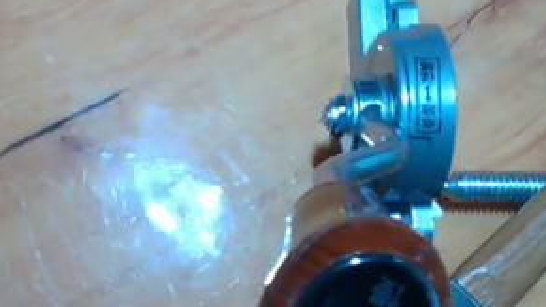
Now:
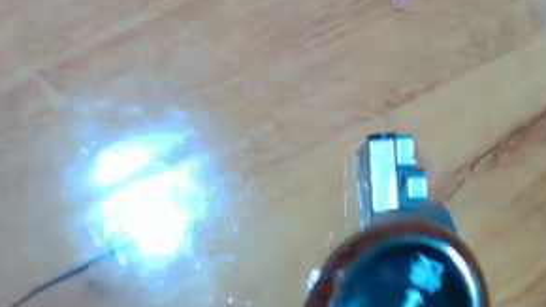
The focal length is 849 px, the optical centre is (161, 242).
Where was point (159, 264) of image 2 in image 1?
[139, 120]
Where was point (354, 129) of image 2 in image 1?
out of view
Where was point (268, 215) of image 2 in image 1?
[254, 70]
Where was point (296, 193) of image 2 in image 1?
[284, 47]
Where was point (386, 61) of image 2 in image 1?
out of view
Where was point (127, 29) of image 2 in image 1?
out of view
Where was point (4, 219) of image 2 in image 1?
out of view
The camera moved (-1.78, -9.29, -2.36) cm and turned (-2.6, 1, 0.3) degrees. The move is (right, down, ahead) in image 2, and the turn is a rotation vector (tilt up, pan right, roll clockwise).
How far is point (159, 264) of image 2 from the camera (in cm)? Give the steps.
In image 1: (139, 120)
Lens distortion: small
Without the rotation = (139, 120) rotated by (2.6, -1, -0.3) degrees = (123, 80)
Disparity in y = 80 - 264 = -184 px
Pixels from centre = 80 - 242 = -162 px
Depth = (focal length · move down - pixels from centre · move ahead) / disparity = (849 · (-9.29) - (-162) · (-2.36)) / (-184) = (-7887.21 - 382.32) / (-184) = -8269.53 / (-184) = 44.9 cm
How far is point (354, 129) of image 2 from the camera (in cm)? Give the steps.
In image 1: out of view, so can't triangulate
Depth by eye ≈ 45.4 cm
